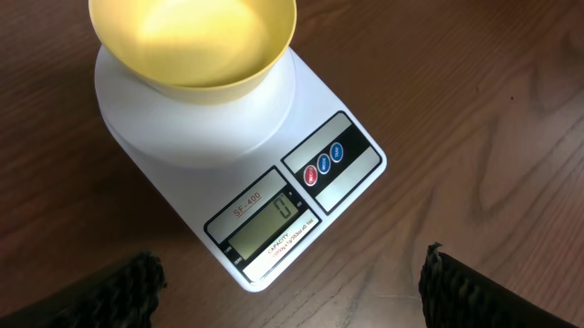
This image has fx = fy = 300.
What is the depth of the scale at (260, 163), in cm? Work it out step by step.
True span ≈ 14.9 cm
Edge pixels: (159, 189), (303, 63)
Apparent span = √((303 - 159)² + (189 - 63)²) = 191 px
Distance from the camera = focal length × true span / apparent span = 300 × 14.9 / 191 = 23.4 cm
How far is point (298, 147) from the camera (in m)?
0.23
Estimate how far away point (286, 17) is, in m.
0.19
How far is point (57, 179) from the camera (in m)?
0.21
